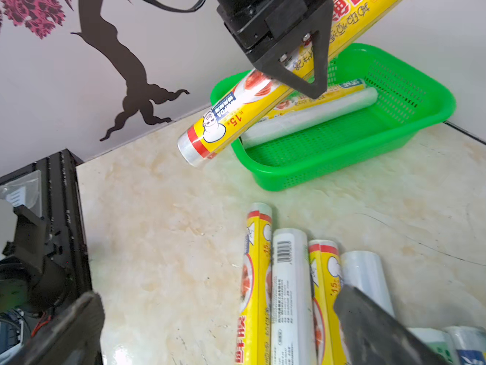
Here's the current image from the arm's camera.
Reading the image line by line, starting at the top like a page of text, which of the barcode or the white roll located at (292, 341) comes later? the white roll
Scanning the photo bottom row first and moving up, which gets encountered later, the white roll or the barcode? the barcode
